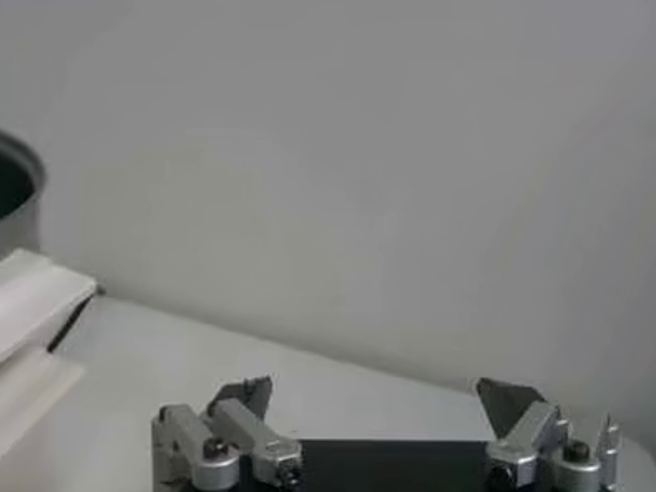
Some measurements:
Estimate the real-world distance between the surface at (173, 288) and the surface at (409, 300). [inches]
10.4 inches
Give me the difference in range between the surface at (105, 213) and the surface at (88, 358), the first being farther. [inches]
5.7 inches
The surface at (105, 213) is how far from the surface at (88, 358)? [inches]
7.9 inches
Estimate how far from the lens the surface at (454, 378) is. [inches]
22.0 inches
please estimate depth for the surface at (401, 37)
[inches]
17.6 inches
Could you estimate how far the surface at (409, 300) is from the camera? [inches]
21.2 inches
